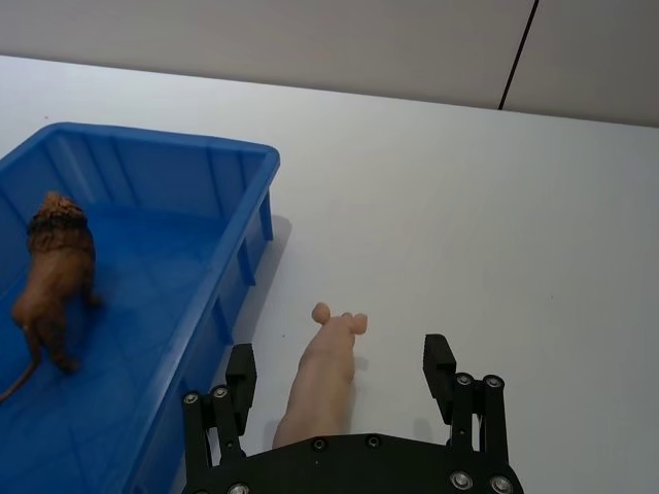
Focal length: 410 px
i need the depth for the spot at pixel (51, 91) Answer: 19.3 inches
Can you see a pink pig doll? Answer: yes
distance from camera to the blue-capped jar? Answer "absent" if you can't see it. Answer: absent
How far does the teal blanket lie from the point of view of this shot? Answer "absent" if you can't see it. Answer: absent
